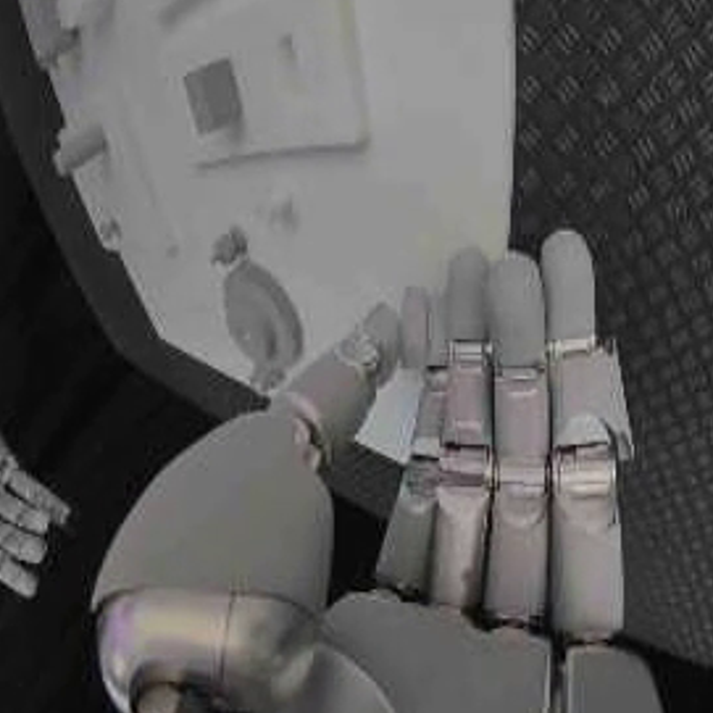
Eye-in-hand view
Work out whether pixel (151, 259) or pixel (285, 267) is the more distant one. Answer in JSON.
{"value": "pixel (151, 259)"}

Guess how far pixel (101, 67) is from the lens. (in mm) Answer in JSON.
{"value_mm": 174}

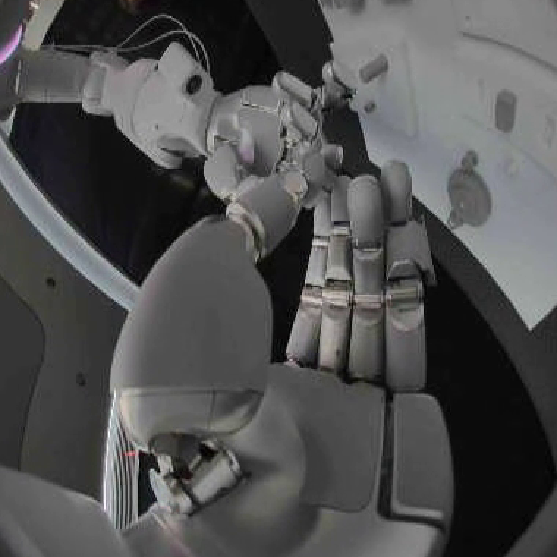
Work out whether pixel (395, 150) or pixel (428, 109) is the more distant one. Answer in JSON.
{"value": "pixel (395, 150)"}

Guess how far pixel (339, 49) is from the lens. (in mm) Answer in JSON.
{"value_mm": 194}

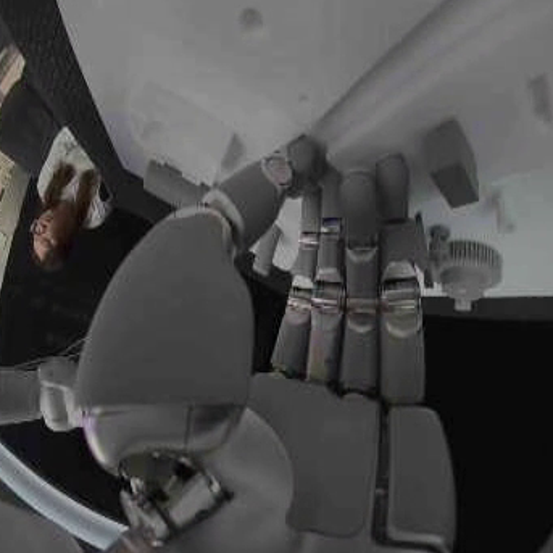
Work out whether pixel (194, 36) or pixel (120, 102) is the more distant one. Answer in JSON.
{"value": "pixel (120, 102)"}

Guess how far pixel (232, 41) is from the lens. (in mm) Answer in JSON.
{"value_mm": 58}

